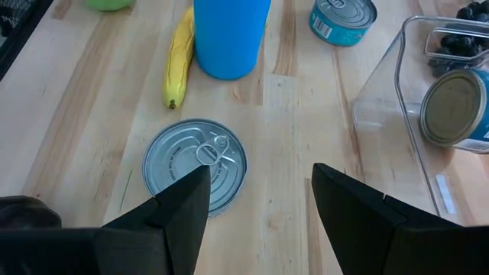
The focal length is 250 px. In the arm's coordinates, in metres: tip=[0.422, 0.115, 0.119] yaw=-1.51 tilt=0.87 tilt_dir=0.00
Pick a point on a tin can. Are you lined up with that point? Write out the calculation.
Tin can: at (195, 142)
Going straight down, the gripper lands at: (245, 226)
Offset right in the picture ≈ -0.046 m
Offset up in the picture ≈ 0.064 m
Picture right, in the arm's axes = (cos(yaw), sin(yaw)) = (cos(-1.51), sin(-1.51)) = (0.061, -0.998)
Picture up, in the arm's axes = (-sin(yaw), cos(yaw)) = (0.998, 0.061)
Move = offset right × picture right + offset up × picture up = -0.046 × (0.061, -0.998) + 0.064 × (0.998, 0.061) = (0.061, 0.050) m
Target = tip + move = (0.422, 0.115) + (0.061, 0.050) = (0.483, 0.165) m
Distance to move = √(0.061² + 0.050²) = 0.079 m
Lined up (within 0.02 m)? 0.079 ≥ 0.02, so no
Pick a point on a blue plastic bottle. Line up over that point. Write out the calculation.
Blue plastic bottle: at (230, 19)
Going straight down, the gripper lands at: (245, 226)
Offset right in the picture ≈ -0.020 m
Offset up in the picture ≈ 0.156 m
Picture right, in the arm's axes = (cos(yaw), sin(yaw)) = (cos(-1.51), sin(-1.51)) = (0.061, -0.998)
Picture up, in the arm's axes = (-sin(yaw), cos(yaw)) = (0.998, 0.061)
Move = offset right × picture right + offset up × picture up = -0.020 × (0.061, -0.998) + 0.156 × (0.998, 0.061) = (0.154, 0.029) m
Target = tip + move = (0.422, 0.115) + (0.154, 0.029) = (0.576, 0.144) m
Distance to move = √(0.154² + 0.029²) = 0.157 m
Lined up already (within 0.02 m)? 0.157 ≥ 0.02, so no
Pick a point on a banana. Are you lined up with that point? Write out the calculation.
Banana: at (180, 53)
Going straight down, the gripper lands at: (245, 226)
Offset right in the picture ≈ -0.071 m
Offset up in the picture ≈ 0.164 m
Picture right, in the arm's axes = (cos(yaw), sin(yaw)) = (cos(-1.51), sin(-1.51)) = (0.061, -0.998)
Picture up, in the arm's axes = (-sin(yaw), cos(yaw)) = (0.998, 0.061)
Move = offset right × picture right + offset up × picture up = -0.071 × (0.061, -0.998) + 0.164 × (0.998, 0.061) = (0.159, 0.081) m
Target = tip + move = (0.422, 0.115) + (0.159, 0.081) = (0.581, 0.196) m
Distance to move = √(0.159² + 0.081²) = 0.178 m
Lined up (within 0.02 m)? 0.178 ≥ 0.02, so no
